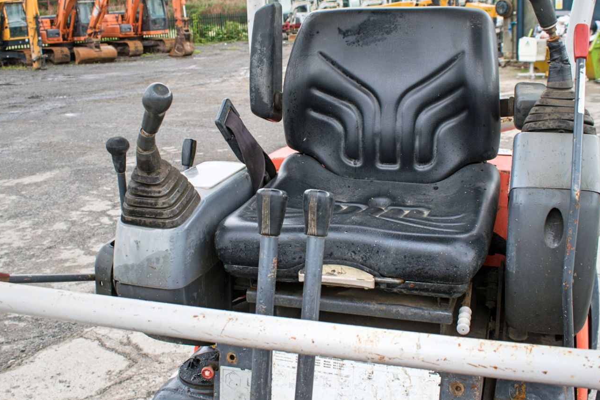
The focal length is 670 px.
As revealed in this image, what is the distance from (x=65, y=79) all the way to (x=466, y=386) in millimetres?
13310

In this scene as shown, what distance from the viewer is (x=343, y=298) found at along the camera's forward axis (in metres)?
1.52

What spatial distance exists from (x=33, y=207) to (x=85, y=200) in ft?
1.14

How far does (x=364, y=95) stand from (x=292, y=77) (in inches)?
9.4

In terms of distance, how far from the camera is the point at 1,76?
14435 mm

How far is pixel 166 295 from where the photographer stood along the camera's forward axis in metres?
1.55

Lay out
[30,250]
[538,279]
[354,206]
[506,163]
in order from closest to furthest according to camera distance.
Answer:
1. [538,279]
2. [354,206]
3. [506,163]
4. [30,250]

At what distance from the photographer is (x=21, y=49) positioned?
1683 cm

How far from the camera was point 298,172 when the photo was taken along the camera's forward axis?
2026 millimetres

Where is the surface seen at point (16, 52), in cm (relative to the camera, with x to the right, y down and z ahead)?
(-721, -376, 1673)

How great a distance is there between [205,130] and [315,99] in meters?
5.39

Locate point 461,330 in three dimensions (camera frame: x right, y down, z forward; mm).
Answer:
(342, 275, 1431)

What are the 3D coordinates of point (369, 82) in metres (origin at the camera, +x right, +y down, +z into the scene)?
(0.21, -0.36, 2.00)

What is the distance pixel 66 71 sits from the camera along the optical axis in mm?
15249

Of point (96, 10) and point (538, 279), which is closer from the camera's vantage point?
point (538, 279)

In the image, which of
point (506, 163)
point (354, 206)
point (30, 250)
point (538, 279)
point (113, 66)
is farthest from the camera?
point (113, 66)

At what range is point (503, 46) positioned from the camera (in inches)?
506

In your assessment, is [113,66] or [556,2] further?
[113,66]

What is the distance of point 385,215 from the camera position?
1.70 m

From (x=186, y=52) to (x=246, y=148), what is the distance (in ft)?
56.4

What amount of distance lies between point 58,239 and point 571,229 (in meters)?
3.30

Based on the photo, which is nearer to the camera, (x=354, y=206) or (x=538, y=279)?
(x=538, y=279)

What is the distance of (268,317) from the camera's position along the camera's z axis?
1020 mm
